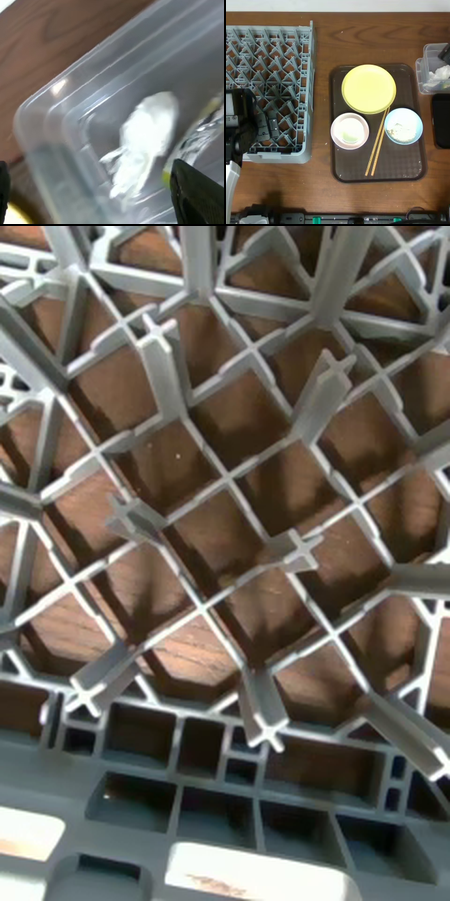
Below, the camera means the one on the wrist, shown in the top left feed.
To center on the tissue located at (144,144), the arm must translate right.
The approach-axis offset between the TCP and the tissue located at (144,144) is 0.10 m.
